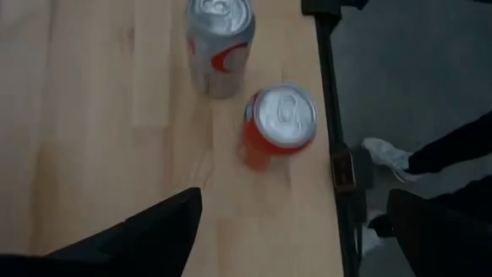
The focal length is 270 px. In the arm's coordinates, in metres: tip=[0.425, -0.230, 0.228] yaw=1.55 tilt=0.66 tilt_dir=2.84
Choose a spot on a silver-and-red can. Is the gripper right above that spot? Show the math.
Silver-and-red can: at (221, 21)
Where the gripper would land: (241, 223)
Gap right in the image ≈ -0.036 m
Gap up in the image ≈ 0.165 m
Image right, in the arm's axes = (cos(yaw), sin(yaw)) = (cos(1.55), sin(1.55)) = (0.021, 1.000)
Image up, in the arm's axes = (-sin(yaw), cos(yaw)) = (-1.000, 0.021)
Move = gap right × image right + gap up × image up = -0.036 × (0.021, 1.000) + 0.165 × (-1.000, 0.021) = (-0.166, -0.033) m
New position = tip + move = (0.425, -0.230) + (-0.166, -0.033) = (0.259, -0.263) m
Length of the move = √((-0.166)² + (-0.033)²) = 0.169 m
Lined up (within 0.02 m)? 0.169 ≥ 0.02, so no
